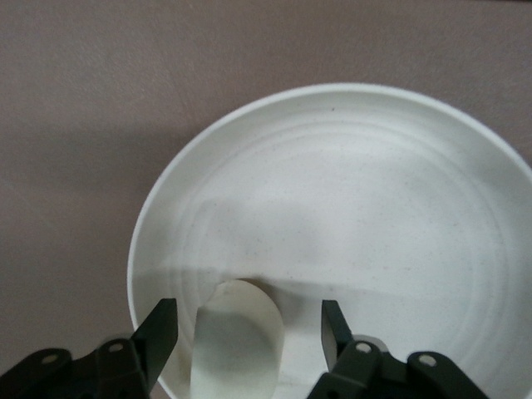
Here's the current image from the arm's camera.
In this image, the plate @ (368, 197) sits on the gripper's right.
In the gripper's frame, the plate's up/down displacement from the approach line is sixty-six millimetres up.
